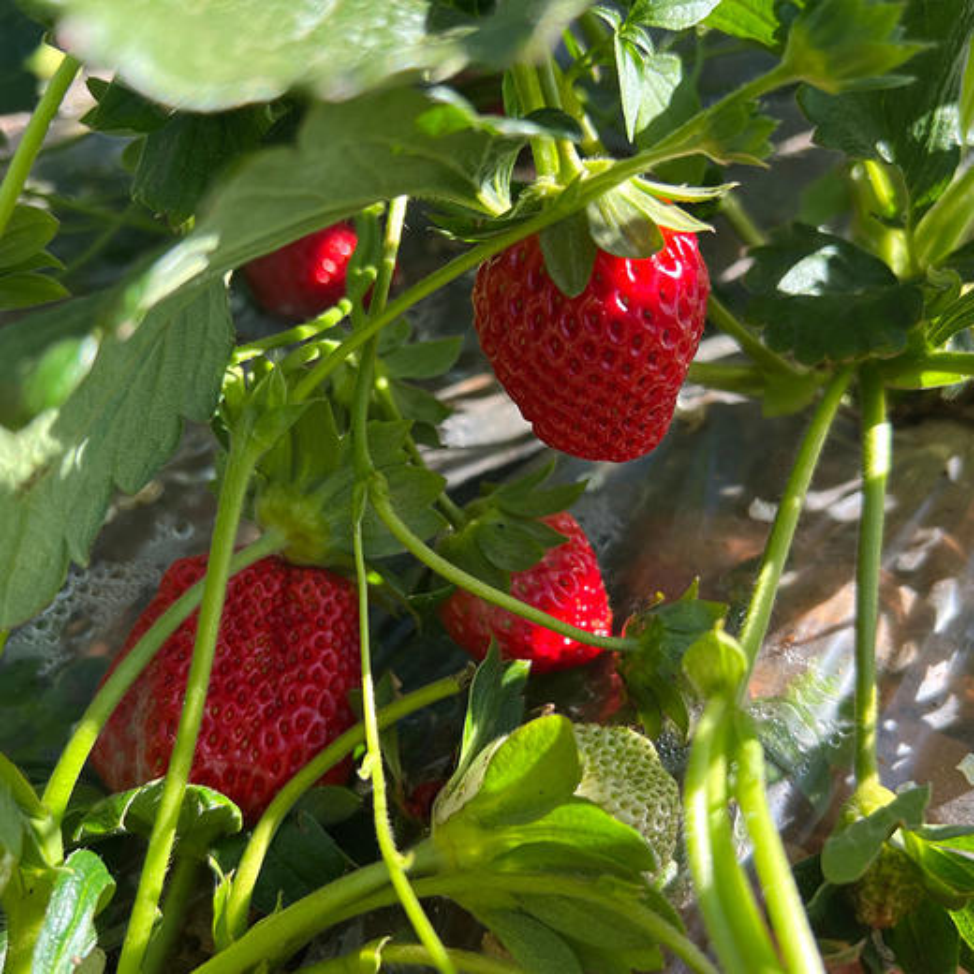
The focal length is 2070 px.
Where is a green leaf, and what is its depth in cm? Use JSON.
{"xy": [332, 184], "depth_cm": 23.2}
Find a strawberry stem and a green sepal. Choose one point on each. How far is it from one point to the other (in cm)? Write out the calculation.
Strawberry stem: pixel (868, 570), depth: about 32.0 cm
Green sepal: pixel (568, 253), depth: about 29.4 cm
Difference in the image plane: about 6.6 cm
Depth difference = 32.0 - 29.4 = 2.6 cm
Straight-line distance = sqrt(difference in the image plane^2 + depth difference^2) = sqrt(6.6^2 + 2.6^2) = 7.1 cm
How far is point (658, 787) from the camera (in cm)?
29.6
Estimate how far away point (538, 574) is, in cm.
33.9
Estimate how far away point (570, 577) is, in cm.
34.1
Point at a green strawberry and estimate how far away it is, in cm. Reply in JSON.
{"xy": [630, 783], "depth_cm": 29.6}
